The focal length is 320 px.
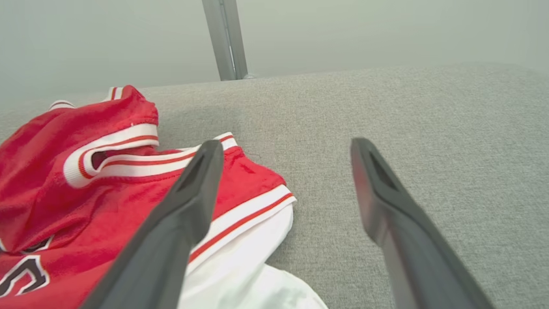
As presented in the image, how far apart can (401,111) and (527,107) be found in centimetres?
13.6

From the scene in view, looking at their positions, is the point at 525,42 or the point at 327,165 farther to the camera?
the point at 525,42

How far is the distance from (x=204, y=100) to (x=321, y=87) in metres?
0.154

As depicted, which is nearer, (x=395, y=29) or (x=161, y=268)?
(x=161, y=268)

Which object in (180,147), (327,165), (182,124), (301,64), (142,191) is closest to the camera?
(142,191)

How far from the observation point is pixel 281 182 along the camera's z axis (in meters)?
0.243

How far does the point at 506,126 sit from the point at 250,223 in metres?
0.267

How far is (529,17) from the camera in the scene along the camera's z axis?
26.02 inches

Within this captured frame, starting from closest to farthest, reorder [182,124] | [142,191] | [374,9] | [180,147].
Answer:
[142,191] < [180,147] < [182,124] < [374,9]

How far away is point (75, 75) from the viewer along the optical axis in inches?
31.33

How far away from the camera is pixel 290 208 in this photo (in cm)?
22.9

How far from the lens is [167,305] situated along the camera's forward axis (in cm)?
6.8

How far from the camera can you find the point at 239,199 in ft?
0.744

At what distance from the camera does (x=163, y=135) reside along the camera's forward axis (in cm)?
34.4

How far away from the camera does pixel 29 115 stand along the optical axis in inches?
17.11

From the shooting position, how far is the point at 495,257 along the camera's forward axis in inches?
8.14

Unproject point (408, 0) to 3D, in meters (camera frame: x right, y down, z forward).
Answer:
(0.290, -0.330, 0.658)

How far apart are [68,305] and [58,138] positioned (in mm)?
112

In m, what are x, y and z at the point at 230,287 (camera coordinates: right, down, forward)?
(-0.024, 0.070, 0.177)

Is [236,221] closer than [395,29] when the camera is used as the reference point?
Yes

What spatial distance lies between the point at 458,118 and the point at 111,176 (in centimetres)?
32.3

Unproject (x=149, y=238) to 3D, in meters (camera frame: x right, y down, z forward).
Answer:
(-0.027, 0.018, 0.071)

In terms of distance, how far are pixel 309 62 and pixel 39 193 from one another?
65.9 centimetres
